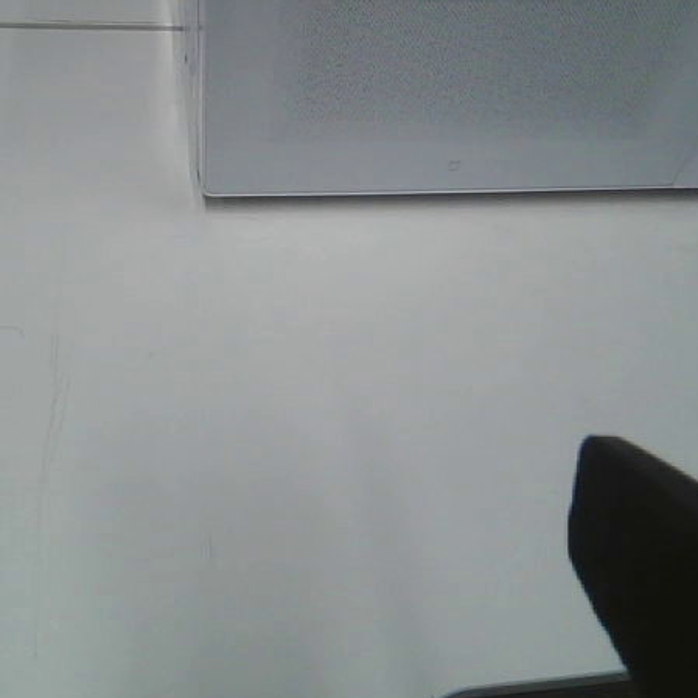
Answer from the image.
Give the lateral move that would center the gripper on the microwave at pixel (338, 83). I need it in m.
0.048 m right
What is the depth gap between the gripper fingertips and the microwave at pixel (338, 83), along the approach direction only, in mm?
about 397 mm
